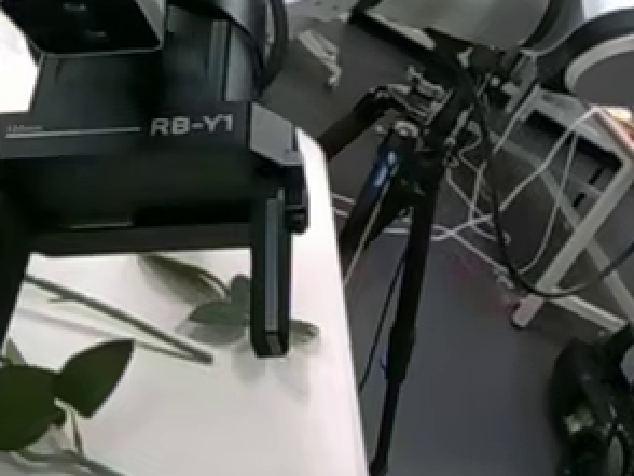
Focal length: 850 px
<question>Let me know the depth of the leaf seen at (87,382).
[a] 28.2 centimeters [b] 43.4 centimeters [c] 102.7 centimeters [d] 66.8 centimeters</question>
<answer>b</answer>
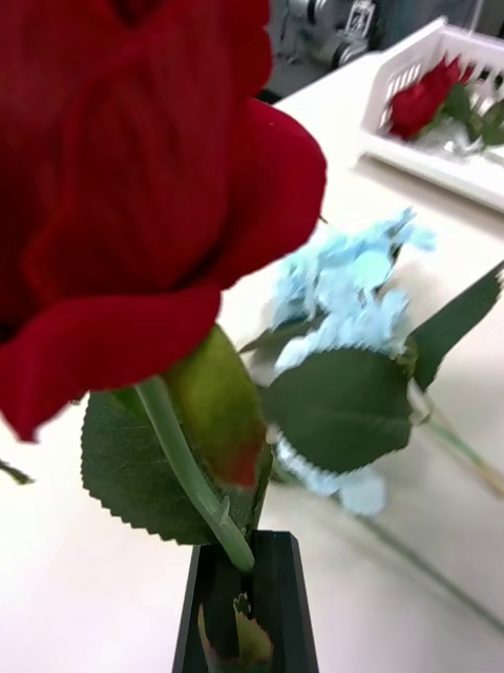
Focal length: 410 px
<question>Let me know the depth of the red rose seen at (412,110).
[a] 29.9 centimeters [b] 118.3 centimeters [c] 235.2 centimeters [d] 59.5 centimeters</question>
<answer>d</answer>
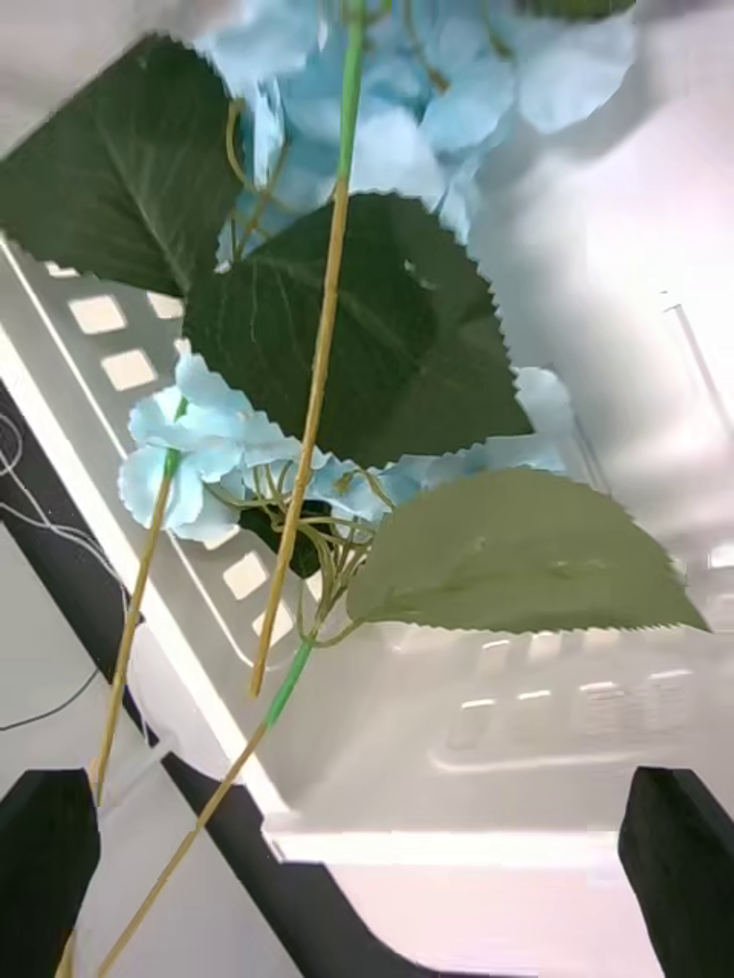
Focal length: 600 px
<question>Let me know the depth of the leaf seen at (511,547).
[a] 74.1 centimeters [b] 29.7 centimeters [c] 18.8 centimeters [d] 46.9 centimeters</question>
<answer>c</answer>
